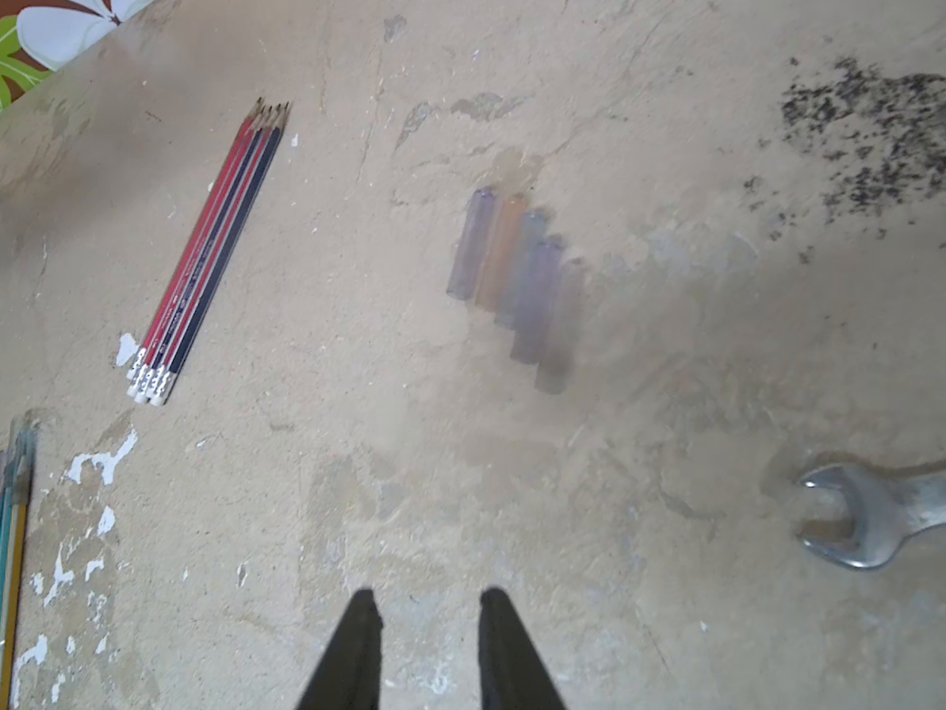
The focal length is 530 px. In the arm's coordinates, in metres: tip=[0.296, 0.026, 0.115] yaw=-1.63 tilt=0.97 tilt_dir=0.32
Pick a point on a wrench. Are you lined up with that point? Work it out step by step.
Wrench: at (905, 507)
Spot straight below the gripper: (575, 595)
Offset right in the picture ≈ 0.093 m
Offset up in the picture ≈ 0.023 m
Picture right, in the arm's axes = (cos(yaw), sin(yaw)) = (cos(-1.63), sin(-1.63)) = (-0.059, -0.998)
Picture up, in the arm's axes = (-sin(yaw), cos(yaw)) = (0.998, -0.059)
Move = offset right · picture right + offset up · picture up = 0.093 · (-0.059, -0.998) + 0.023 · (0.998, -0.059) = (0.017, -0.094) m
Goal = tip + move = (0.296, 0.026) + (0.017, -0.094) = (0.313, -0.068) m
Distance to move = √(0.017² + (-0.094)²) = 0.096 m
Lined up (within 0.02 m)? 0.096 ≥ 0.02, so no
